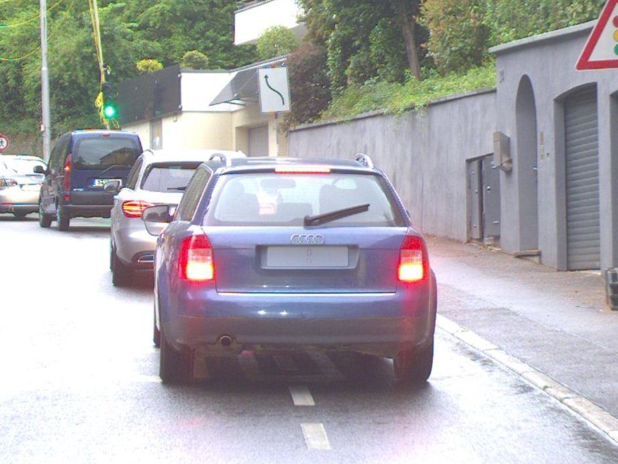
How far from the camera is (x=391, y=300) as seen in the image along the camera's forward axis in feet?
44.5

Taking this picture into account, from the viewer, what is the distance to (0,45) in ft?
233

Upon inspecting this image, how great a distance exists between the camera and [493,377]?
15230 millimetres

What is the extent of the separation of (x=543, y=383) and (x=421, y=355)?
1412 mm

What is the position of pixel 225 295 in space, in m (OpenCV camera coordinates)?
(-0.49, 0.37, 13.57)

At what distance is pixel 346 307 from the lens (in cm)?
1347

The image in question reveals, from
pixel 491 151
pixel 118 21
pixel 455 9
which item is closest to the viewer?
pixel 491 151

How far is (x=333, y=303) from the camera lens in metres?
13.5

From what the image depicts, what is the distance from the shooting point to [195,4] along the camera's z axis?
2652 inches

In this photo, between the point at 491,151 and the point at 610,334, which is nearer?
the point at 610,334

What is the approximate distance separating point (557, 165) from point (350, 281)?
543 inches

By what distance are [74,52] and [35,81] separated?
9.77 feet

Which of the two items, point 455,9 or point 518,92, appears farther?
point 455,9

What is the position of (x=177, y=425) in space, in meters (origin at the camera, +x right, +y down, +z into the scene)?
(-0.72, 1.05, 12.53)

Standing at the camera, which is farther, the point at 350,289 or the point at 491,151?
the point at 491,151

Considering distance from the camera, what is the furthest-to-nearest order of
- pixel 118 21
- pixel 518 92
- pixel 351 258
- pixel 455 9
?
pixel 118 21 → pixel 455 9 → pixel 518 92 → pixel 351 258

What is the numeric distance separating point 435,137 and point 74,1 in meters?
36.4

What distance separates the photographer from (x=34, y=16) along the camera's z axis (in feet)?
231

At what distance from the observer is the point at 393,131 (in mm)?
38475

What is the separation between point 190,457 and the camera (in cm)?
1140

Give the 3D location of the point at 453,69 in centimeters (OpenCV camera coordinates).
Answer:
(266, -298, 4205)

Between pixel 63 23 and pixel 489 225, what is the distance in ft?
117

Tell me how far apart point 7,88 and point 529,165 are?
4422cm
